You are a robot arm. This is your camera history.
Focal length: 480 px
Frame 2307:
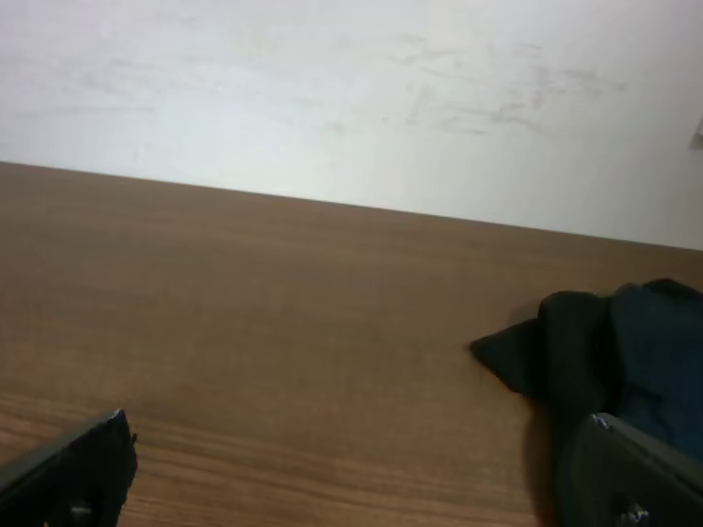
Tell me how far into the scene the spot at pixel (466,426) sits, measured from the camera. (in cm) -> 31.8 cm.
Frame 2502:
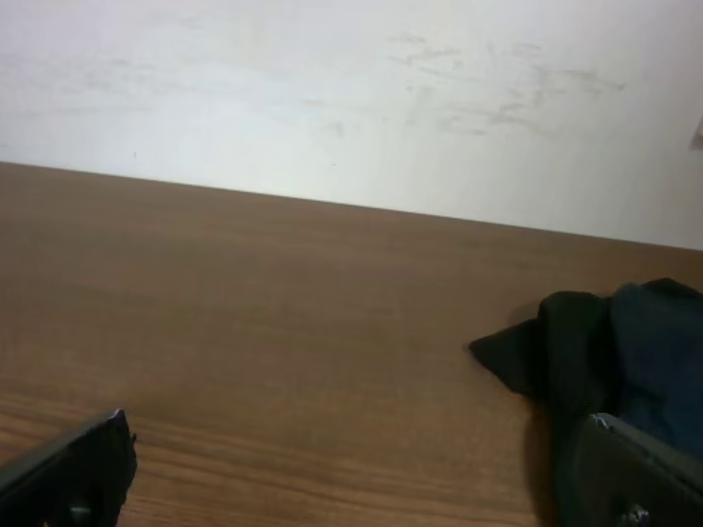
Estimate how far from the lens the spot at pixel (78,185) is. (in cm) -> 60.2 cm.
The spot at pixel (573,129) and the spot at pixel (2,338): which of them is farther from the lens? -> The spot at pixel (573,129).
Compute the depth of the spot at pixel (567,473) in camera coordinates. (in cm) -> 26.4 cm.
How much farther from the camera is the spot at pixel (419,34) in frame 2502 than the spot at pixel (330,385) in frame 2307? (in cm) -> 18.0 cm.
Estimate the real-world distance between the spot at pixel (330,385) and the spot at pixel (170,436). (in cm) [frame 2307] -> 11.0 cm.
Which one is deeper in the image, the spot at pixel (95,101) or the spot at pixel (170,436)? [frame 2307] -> The spot at pixel (95,101).
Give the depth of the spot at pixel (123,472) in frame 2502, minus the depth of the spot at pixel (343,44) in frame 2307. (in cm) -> -44.1 cm.
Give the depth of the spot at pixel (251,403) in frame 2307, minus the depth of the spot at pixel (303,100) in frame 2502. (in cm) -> -24.7 cm.
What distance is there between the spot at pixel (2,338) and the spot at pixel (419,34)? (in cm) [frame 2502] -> 48.6 cm.
